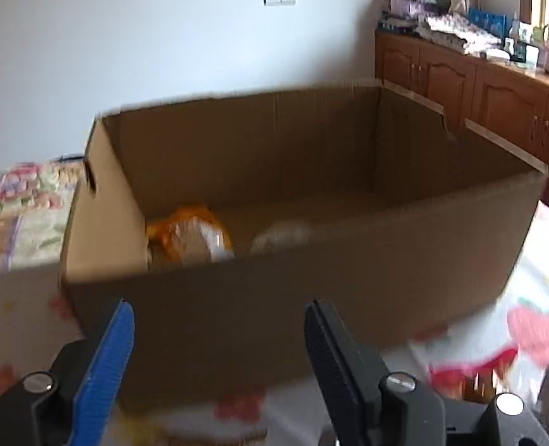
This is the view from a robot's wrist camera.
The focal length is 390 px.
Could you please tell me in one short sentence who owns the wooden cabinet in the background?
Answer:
I'm afraid I can't tell who owns the cabinet from this photo.
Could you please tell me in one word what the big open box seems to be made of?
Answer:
Cardboard
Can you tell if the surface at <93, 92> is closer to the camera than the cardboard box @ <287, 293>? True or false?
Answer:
False.
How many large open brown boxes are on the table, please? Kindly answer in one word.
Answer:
One
